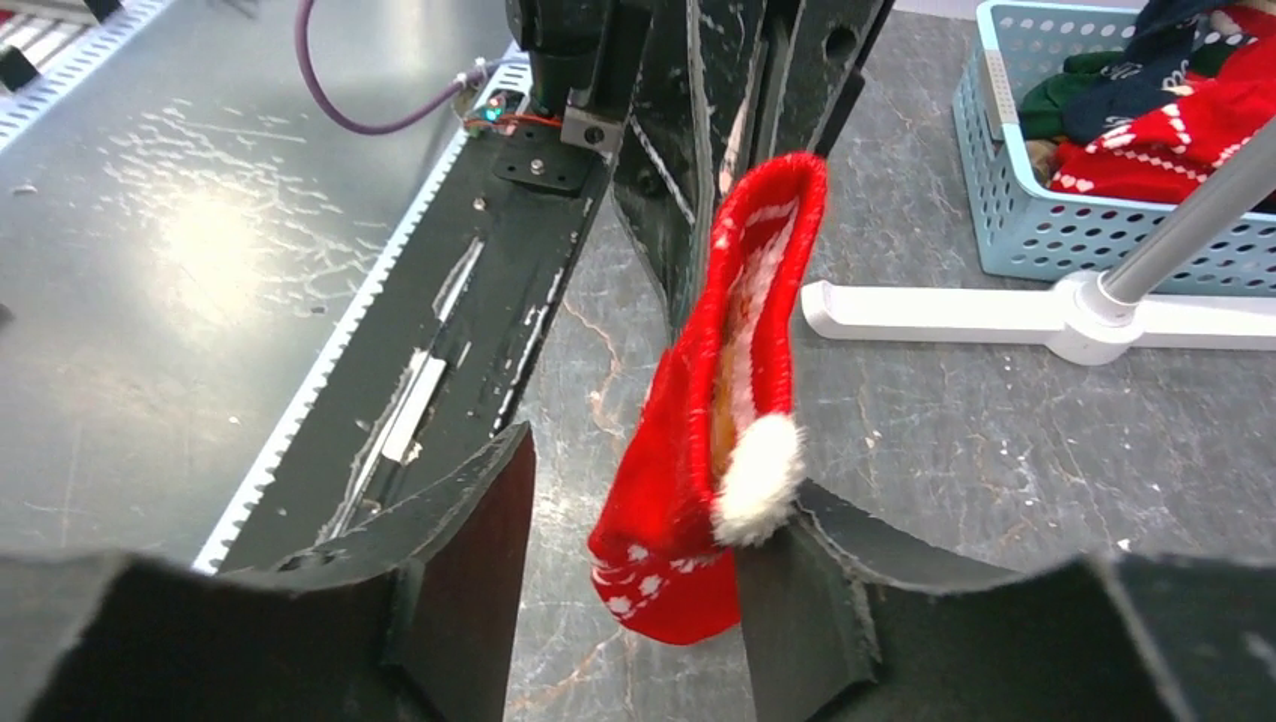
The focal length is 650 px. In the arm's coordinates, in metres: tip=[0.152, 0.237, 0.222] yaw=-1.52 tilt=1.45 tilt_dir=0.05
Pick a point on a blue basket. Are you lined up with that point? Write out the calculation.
Blue basket: at (1052, 233)
Going straight down, the gripper lands at: (621, 620)
Error right in the image ≈ 0.268 m
Error up in the image ≈ 0.220 m
Image right, in the arm's axes = (cos(yaw), sin(yaw)) = (cos(-1.52), sin(-1.52)) = (0.051, -0.999)
Image up, in the arm's axes = (-sin(yaw), cos(yaw)) = (0.999, 0.051)
Move = error right * image right + error up * image up = 0.268 * (0.051, -0.999) + 0.220 * (0.999, 0.051) = (0.233, -0.257) m
Target = tip + move = (0.152, 0.237) + (0.233, -0.257) = (0.385, -0.020) m
Length of the move = sqrt(0.233^2 + (-0.257)^2) = 0.347 m
Lined up (within 0.02 m)? 0.347 >= 0.02, so no
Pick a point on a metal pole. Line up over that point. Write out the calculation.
Metal pole: at (1237, 187)
Going straight down, the gripper lands at: (621, 620)
Error right in the image ≈ 0.292 m
Error up in the image ≈ 0.170 m
Image right, in the arm's axes = (cos(yaw), sin(yaw)) = (cos(-1.52), sin(-1.52)) = (0.051, -0.999)
Image up, in the arm's axes = (-sin(yaw), cos(yaw)) = (0.999, 0.051)
Move = error right * image right + error up * image up = 0.292 * (0.051, -0.999) + 0.170 * (0.999, 0.051) = (0.185, -0.283) m
Target = tip + move = (0.152, 0.237) + (0.185, -0.283) = (0.337, -0.046) m
Length of the move = sqrt(0.185^2 + (-0.283)^2) = 0.338 m
Lined up to begin with (within 0.02 m)? 0.338 >= 0.02, so no
